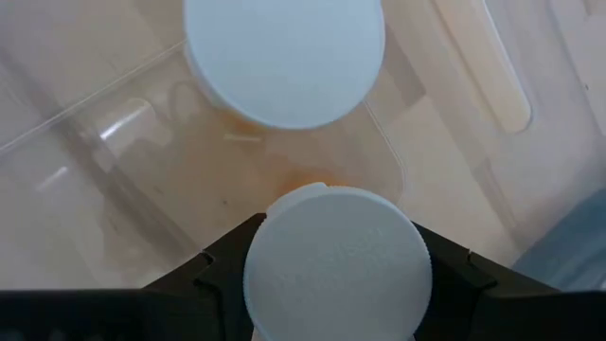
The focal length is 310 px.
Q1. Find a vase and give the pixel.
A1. not in this picture

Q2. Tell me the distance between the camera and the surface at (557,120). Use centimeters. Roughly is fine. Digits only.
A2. 18

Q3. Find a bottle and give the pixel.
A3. (338,270)

